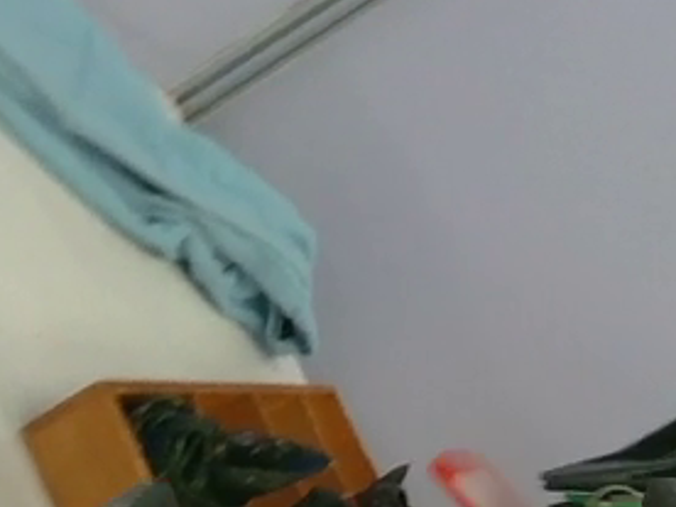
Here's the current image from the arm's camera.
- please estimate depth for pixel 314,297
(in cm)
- 95.9 cm.
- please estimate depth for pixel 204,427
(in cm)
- 46.1 cm.
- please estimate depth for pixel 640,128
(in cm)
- 88.4 cm.
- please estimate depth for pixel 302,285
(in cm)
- 78.9 cm.
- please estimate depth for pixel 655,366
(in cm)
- 83.2 cm.
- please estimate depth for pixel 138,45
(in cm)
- 94.9 cm.
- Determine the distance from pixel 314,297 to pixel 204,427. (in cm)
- 50.1 cm.
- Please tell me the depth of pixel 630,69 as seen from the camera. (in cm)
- 90.0 cm.
